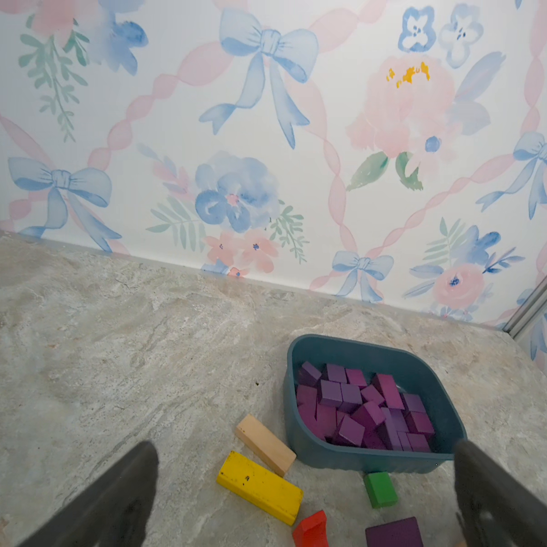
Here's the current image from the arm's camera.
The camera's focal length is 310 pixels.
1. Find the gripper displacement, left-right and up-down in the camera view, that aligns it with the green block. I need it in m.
right: 0.085; down: 0.280
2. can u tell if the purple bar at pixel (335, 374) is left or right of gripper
right
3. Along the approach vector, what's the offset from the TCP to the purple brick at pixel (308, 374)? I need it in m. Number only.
0.269
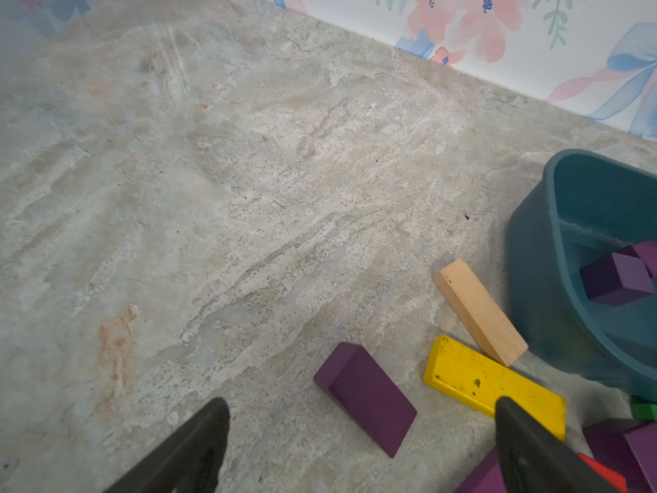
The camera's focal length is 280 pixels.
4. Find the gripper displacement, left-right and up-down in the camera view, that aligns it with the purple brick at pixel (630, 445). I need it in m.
right: 0.157; down: 0.081
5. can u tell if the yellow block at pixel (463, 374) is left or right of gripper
right
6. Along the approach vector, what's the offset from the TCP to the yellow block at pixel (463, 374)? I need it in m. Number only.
0.060
